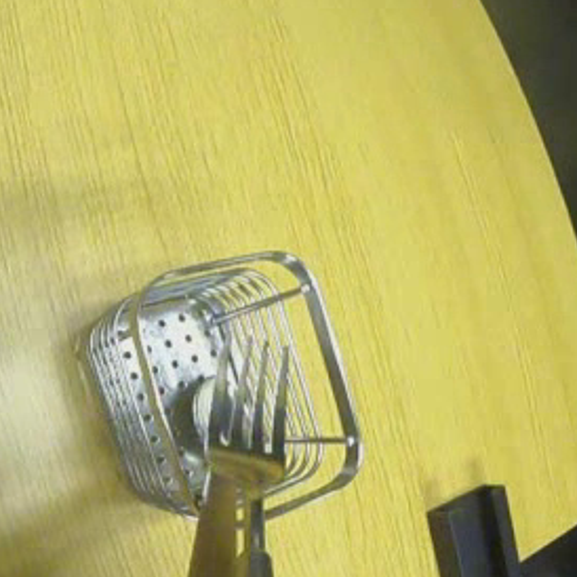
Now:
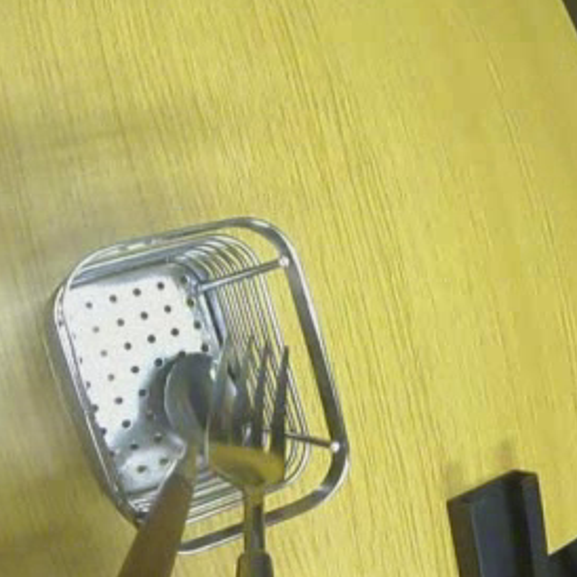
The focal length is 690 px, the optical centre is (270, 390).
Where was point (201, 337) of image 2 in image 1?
[217, 363]
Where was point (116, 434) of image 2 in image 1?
[144, 448]
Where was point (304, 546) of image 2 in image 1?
[302, 550]
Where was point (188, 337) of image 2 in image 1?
[206, 363]
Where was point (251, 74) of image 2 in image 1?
[250, 134]
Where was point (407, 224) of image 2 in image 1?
[384, 267]
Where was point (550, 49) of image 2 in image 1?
[501, 110]
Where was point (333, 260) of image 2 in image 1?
[324, 298]
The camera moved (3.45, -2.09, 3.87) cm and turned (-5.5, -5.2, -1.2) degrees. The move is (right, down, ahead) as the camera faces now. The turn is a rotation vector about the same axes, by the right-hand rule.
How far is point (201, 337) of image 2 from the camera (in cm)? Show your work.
Same point in image 1: (217, 363)
Lens distortion: too large to triangulate
Depth ~ 29.3 cm
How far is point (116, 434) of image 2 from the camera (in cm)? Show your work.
Same point in image 1: (144, 448)
Lens distortion: too large to triangulate
Depth ~ 27.8 cm
